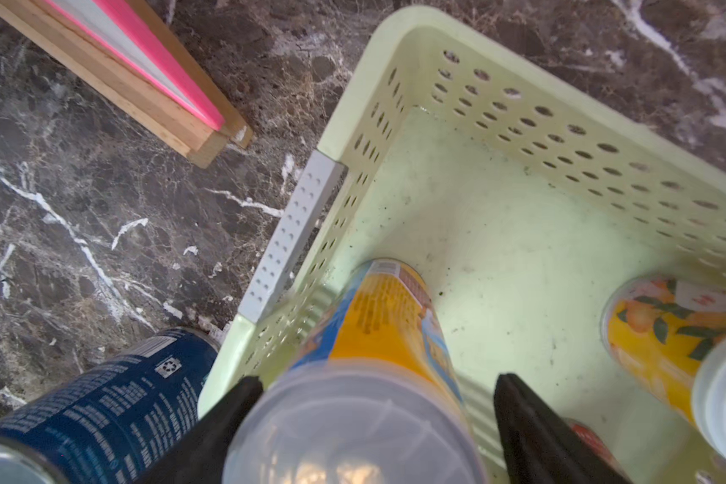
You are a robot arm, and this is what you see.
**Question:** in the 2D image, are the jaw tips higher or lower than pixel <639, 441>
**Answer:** higher

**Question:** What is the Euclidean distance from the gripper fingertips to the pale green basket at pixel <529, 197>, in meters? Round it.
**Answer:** approx. 0.15 m

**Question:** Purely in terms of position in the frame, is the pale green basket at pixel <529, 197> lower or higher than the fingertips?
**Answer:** higher

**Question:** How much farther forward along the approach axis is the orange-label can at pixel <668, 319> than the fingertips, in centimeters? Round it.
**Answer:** approx. 5 cm

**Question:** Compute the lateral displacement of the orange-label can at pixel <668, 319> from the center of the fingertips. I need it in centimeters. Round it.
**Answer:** 15 cm right

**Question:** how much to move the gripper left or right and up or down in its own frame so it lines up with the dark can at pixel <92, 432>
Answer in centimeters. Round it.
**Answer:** 14 cm left, 5 cm down

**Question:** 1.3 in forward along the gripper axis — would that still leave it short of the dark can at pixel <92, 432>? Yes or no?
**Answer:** no

